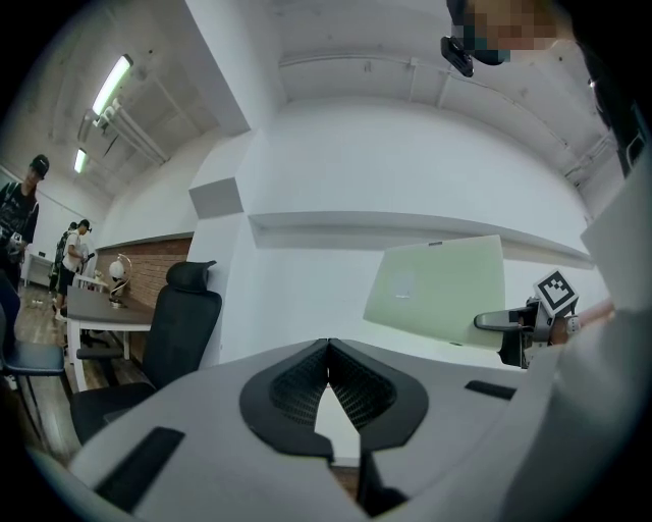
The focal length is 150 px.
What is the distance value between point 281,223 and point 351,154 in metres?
0.64

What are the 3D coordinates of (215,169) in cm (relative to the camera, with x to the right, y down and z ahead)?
(-69.9, -57.3, 75.8)

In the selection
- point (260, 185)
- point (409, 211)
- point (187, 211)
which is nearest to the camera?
point (409, 211)

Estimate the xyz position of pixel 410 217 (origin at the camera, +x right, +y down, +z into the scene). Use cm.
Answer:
(44.3, -23.0, 74.5)

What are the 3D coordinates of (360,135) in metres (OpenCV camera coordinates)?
(0.244, -0.921, 0.928)

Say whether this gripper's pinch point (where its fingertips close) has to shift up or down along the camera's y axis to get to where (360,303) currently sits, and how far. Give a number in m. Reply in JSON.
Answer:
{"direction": "down", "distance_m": 0.172}

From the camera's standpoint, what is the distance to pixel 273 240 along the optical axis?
0.94m

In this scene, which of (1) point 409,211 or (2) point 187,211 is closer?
(1) point 409,211

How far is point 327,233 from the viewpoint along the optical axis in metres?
0.91

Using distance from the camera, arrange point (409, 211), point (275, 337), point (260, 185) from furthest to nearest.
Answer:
point (260, 185)
point (275, 337)
point (409, 211)

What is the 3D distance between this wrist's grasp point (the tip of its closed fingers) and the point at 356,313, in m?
0.72

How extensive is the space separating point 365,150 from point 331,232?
606 mm

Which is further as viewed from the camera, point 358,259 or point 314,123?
point 314,123

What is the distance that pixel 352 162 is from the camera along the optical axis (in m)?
0.85

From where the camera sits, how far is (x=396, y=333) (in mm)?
724

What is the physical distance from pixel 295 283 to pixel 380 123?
138.1cm

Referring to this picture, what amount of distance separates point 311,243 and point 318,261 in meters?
0.12

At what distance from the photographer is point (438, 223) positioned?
29.52 inches

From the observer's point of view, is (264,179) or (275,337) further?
(264,179)

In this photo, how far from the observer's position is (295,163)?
0.90 metres

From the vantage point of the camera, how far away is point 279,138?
1019mm

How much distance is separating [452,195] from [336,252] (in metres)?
0.78

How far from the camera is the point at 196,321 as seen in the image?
0.51m

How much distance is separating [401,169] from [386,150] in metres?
0.20

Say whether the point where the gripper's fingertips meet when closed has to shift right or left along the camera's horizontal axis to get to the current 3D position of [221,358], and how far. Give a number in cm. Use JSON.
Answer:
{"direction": "left", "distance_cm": 53.5}

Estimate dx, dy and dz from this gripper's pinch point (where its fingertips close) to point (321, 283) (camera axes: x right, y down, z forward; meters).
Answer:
(-0.037, 0.074, 0.728)

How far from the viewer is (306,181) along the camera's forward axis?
0.84 m
